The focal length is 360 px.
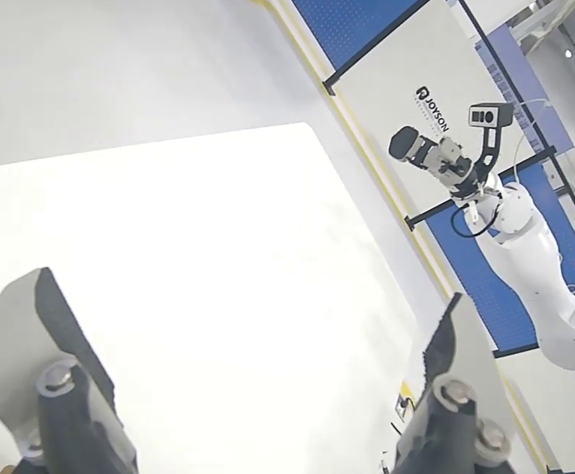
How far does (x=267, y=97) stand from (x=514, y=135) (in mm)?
1917

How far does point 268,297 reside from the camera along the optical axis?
51.8cm

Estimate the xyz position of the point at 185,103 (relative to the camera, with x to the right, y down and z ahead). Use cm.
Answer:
(-46.2, -60.4, 166.4)

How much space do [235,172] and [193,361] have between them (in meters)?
0.323

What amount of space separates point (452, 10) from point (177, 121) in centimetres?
239.3

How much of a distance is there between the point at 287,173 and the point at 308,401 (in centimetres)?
43.0

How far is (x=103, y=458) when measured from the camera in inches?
2.38

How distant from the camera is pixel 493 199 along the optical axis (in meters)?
0.639

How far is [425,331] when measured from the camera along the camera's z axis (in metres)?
2.645

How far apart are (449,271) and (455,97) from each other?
148.6 cm

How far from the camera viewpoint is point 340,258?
2.475 feet

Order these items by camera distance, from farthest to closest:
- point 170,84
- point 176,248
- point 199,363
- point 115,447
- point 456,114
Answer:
1. point 456,114
2. point 170,84
3. point 176,248
4. point 199,363
5. point 115,447

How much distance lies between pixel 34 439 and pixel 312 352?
50.2 cm

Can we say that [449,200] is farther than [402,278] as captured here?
Yes

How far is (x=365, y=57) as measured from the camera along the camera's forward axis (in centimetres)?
318.7

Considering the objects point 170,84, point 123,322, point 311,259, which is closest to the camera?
point 123,322

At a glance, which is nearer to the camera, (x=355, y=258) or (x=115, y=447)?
(x=115, y=447)

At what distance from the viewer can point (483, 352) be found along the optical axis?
0.102 metres

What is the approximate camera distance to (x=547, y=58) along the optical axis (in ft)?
19.199

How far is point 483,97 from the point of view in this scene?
112.83 inches

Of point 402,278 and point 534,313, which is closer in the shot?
point 534,313

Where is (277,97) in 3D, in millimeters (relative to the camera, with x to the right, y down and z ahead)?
(-70, -924, 2480)

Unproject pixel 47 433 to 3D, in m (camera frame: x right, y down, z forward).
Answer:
(-0.046, 0.037, 0.061)
